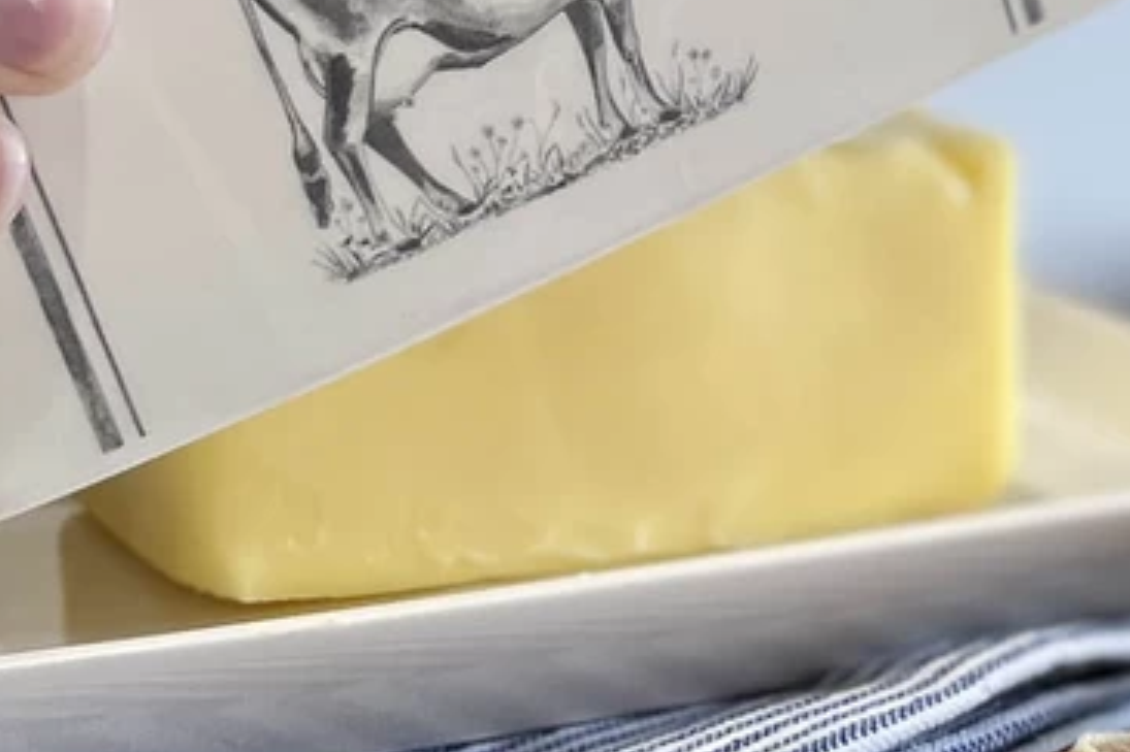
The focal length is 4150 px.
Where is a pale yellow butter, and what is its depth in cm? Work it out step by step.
Location: (645, 400)
Endpoints: (143, 558), (1017, 289)
Size in pixels = sqrt((1017 - 143)**2 + (558 - 289)**2) = 914 px
Actual size ~ 9.6 cm
Distance from the camera = focal length * actual size / size in pixels = 4150 * 9.6 / 914 = 43.6 cm
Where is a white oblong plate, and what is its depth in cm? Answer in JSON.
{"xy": [595, 642], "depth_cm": 41.5}
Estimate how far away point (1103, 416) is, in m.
0.51
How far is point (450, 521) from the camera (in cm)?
42.6
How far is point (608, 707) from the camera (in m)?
0.43
